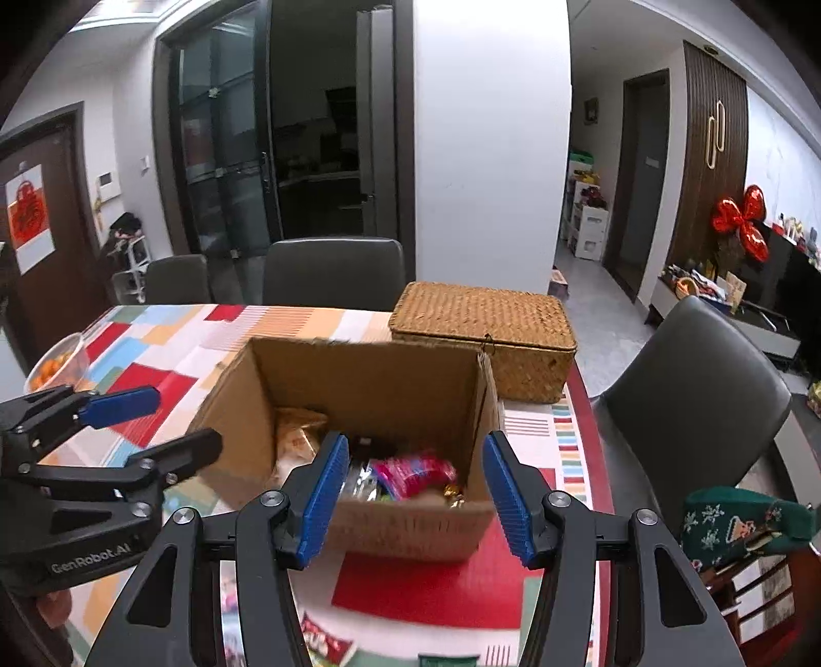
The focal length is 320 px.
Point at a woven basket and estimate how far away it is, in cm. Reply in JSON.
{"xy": [526, 334], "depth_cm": 39.5}
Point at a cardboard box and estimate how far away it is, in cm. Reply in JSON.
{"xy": [426, 397], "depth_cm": 30.9}
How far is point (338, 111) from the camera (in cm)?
258.2
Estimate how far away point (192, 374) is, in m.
0.47
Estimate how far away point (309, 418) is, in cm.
33.5
